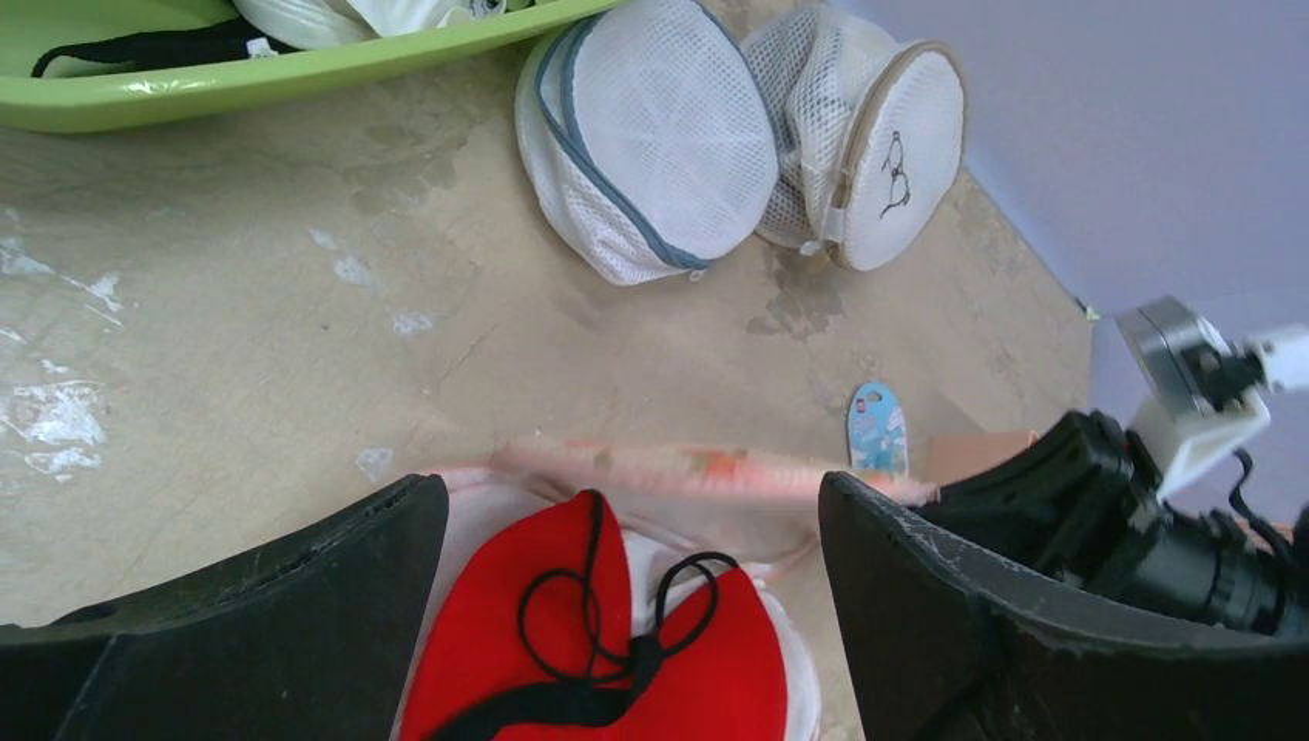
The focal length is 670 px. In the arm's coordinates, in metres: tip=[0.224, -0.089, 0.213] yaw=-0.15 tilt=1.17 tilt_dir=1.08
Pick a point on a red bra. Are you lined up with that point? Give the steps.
Red bra: pixel (537, 670)
Going straight down, the gripper lands at: (371, 499)
Gap right in the picture ≈ 0.071 m
Gap up in the picture ≈ -0.078 m
Picture right, in the arm's axes = (cos(yaw), sin(yaw)) = (cos(-0.15), sin(-0.15)) = (0.989, -0.149)
Picture up, in the arm's axes = (-sin(yaw), cos(yaw)) = (0.149, 0.989)
Move = gap right × picture right + gap up × picture up = 0.071 × (0.989, -0.149) + (-0.078) × (0.149, 0.989) = (0.059, -0.088) m
Target = tip + move = (0.224, -0.089) + (0.059, -0.088) = (0.283, -0.177) m
Distance to move = √(0.059² + (-0.088)²) = 0.106 m
Lined up (within 0.02 m)? 0.106 ≥ 0.02, so no
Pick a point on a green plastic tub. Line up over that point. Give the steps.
Green plastic tub: pixel (133, 99)
Going straight down, the gripper lands at: (371, 499)
Gap right in the picture ≈ -0.104 m
Gap up in the picture ≈ 0.117 m
Picture right, in the arm's axes = (cos(yaw), sin(yaw)) = (cos(-0.15), sin(-0.15)) = (0.989, -0.149)
Picture up, in the arm's axes = (-sin(yaw), cos(yaw)) = (0.149, 0.989)
Move = gap right × picture right + gap up × picture up = -0.104 × (0.989, -0.149) + 0.117 × (0.149, 0.989) = (-0.085, 0.131) m
Target = tip + move = (0.224, -0.089) + (-0.085, 0.131) = (0.139, 0.042) m
Distance to move = √((-0.085)² + 0.131²) = 0.156 m
Already lined up (within 0.02 m)? 0.156 ≥ 0.02, so no
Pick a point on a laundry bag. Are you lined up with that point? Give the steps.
Laundry bag: pixel (865, 96)
Going straight down, the gripper lands at: (371, 499)
Gap right in the picture ≈ 0.232 m
Gap up in the picture ≈ 0.245 m
Picture right, in the arm's axes = (cos(yaw), sin(yaw)) = (cos(-0.15), sin(-0.15)) = (0.989, -0.149)
Picture up, in the arm's axes = (-sin(yaw), cos(yaw)) = (0.149, 0.989)
Move = gap right × picture right + gap up × picture up = 0.232 × (0.989, -0.149) + 0.245 × (0.149, 0.989) = (0.266, 0.208) m
Target = tip + move = (0.224, -0.089) + (0.266, 0.208) = (0.490, 0.119) m
Distance to move = √(0.266² + 0.208²) = 0.338 m
Lined up (within 0.02 m)? 0.338 ≥ 0.02, so no
